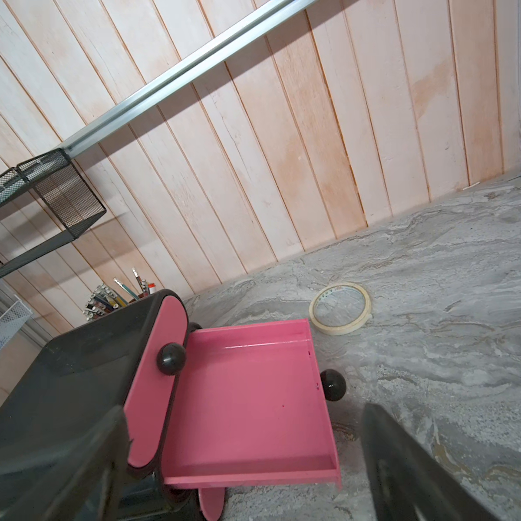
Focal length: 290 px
Prompt: you're the gripper. is the pink drawer at <250, 405> less than 540 millimetres from your fingertips?
Response: Yes

